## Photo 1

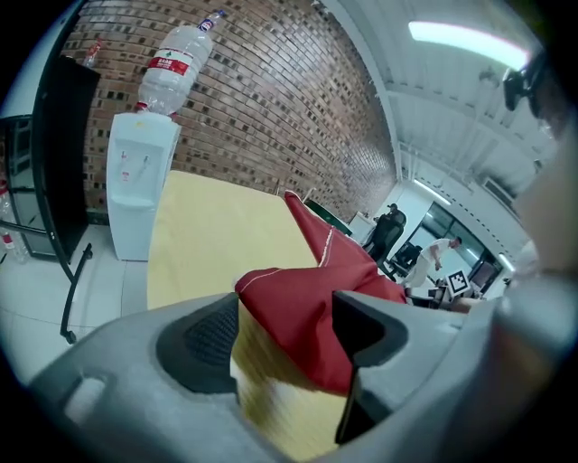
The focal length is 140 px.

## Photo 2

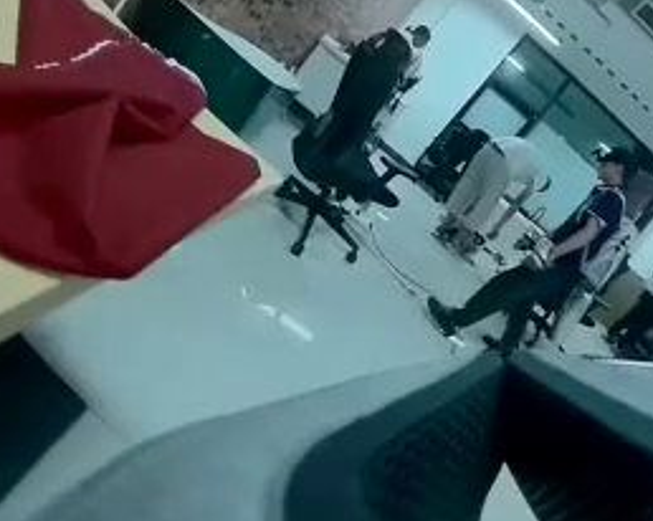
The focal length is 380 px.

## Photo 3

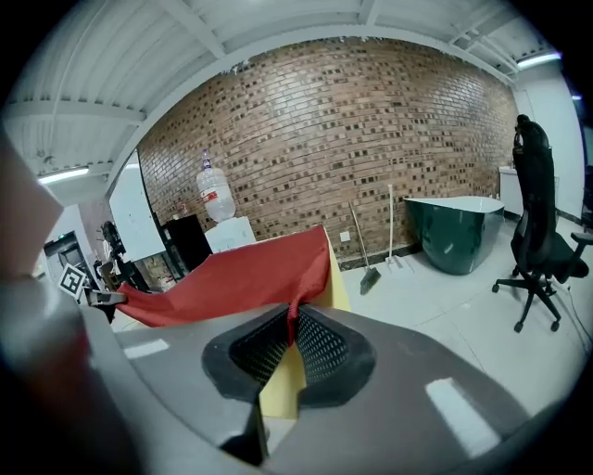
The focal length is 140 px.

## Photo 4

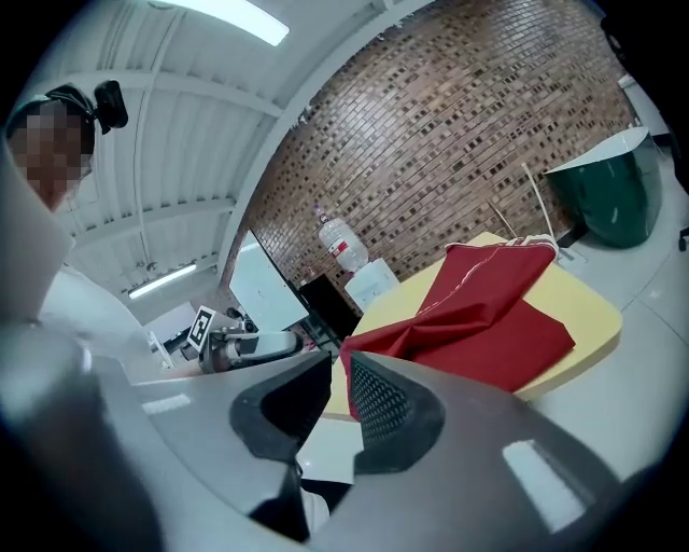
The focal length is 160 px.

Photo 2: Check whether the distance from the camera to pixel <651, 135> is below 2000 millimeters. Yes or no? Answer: no
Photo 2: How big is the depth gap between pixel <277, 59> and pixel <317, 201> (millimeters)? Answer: 808 millimeters
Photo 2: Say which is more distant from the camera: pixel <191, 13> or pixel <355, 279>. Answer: pixel <355, 279>
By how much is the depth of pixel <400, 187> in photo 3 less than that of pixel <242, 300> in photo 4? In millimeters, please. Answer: 743 millimeters
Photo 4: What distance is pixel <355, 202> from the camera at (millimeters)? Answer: 1389 millimeters
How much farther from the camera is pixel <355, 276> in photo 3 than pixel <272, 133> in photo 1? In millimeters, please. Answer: 288 millimeters
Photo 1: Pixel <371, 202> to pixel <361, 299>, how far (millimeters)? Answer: 4138 millimeters
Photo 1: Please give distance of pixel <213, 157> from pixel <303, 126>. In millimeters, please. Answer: 859 millimeters
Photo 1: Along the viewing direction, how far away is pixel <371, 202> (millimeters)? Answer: 3449 millimeters
